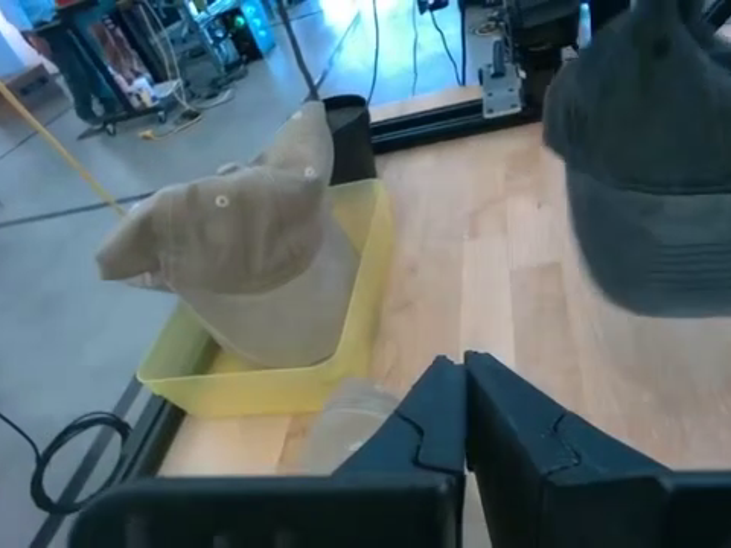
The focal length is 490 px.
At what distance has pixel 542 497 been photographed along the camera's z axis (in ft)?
0.19

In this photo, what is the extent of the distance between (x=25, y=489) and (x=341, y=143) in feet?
5.63

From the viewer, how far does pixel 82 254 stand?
288.8 cm

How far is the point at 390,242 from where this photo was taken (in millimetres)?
542

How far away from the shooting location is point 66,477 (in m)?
1.62

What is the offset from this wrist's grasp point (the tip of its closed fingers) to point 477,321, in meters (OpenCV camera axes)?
(0.079, 0.022, 0.323)

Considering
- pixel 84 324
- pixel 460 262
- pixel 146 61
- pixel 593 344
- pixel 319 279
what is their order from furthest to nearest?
pixel 146 61 → pixel 84 324 → pixel 460 262 → pixel 319 279 → pixel 593 344

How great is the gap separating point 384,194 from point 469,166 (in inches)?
6.16

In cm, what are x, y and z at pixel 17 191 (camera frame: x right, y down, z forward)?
(-272.5, -65.2, 413.1)

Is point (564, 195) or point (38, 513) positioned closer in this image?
point (564, 195)

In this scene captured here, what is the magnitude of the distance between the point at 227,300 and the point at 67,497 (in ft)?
5.04

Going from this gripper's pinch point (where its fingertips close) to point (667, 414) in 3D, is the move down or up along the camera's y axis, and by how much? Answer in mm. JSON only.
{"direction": "down", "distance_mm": 74}

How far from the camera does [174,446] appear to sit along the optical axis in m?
0.45

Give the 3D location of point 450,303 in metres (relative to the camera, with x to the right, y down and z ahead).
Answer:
(0.080, 0.028, 0.459)

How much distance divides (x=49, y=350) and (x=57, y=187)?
2.14 metres

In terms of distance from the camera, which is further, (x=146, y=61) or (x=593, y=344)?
(x=146, y=61)

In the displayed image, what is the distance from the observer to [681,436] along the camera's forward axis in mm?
298

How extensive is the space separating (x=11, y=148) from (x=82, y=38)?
1435 millimetres

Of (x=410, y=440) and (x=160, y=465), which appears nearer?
(x=410, y=440)

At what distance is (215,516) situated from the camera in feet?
0.12

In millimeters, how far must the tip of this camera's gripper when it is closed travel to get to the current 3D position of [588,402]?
278

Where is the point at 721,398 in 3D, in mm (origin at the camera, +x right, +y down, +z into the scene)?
(237, 83, 305)

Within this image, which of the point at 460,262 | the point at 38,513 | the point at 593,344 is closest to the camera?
the point at 593,344

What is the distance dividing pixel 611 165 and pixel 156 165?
375.5cm

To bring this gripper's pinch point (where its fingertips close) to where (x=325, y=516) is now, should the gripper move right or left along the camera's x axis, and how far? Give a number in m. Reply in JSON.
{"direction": "left", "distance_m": 0.023}

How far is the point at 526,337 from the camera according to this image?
399 millimetres

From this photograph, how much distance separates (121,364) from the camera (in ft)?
6.54
